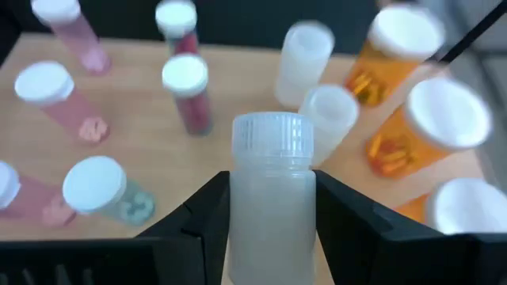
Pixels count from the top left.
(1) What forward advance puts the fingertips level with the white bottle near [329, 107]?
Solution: 46 millimeters
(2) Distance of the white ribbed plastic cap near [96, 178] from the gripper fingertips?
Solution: 85 millimeters
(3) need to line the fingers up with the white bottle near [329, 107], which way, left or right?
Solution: right
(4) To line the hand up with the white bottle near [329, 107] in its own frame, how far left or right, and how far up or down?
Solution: 34 millimeters to the right and 23 millimeters up
